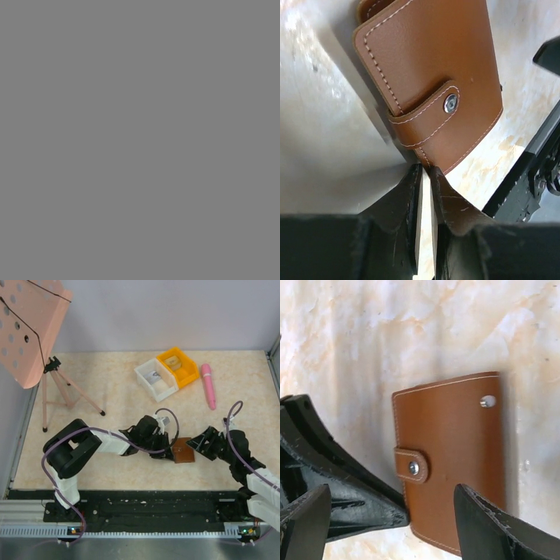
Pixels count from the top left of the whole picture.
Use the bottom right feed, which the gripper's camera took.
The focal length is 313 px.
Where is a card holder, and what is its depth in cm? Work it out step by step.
Location: (455, 453)
Endpoints: (446, 380), (455, 554)
Size in the image = √((455 - 446)² + (554 - 380)²) = 174 px
Real size ≈ 10.6 cm
Depth = focal length · real size / size in the image = 313 · 10.6 / 174 = 19.1 cm
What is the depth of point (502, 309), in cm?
16.6
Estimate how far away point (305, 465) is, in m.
0.199
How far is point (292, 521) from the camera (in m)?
0.095
